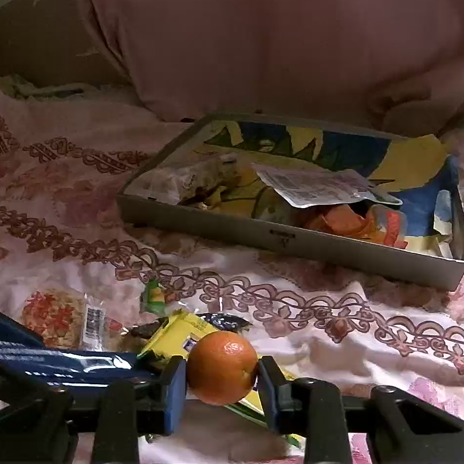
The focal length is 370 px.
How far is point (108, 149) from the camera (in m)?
0.527
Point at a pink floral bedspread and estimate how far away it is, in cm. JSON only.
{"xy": [14, 183], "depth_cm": 48.8}
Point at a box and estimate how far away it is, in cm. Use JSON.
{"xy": [427, 269], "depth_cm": 27.8}
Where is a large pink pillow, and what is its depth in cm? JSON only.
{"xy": [372, 32], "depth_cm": 50.2}
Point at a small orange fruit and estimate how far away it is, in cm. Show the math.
Pixel: (222, 363)
Endpoints: (218, 405), (224, 331)
Size in pixels = √((224 − 218)² + (405 − 331)²) = 74 px
True size ≈ 3.1 cm
Depth = focal length × true size ÷ size in pixels = 370 × 3.1 ÷ 74 = 15.5 cm
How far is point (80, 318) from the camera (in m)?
0.265
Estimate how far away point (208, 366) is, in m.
0.145
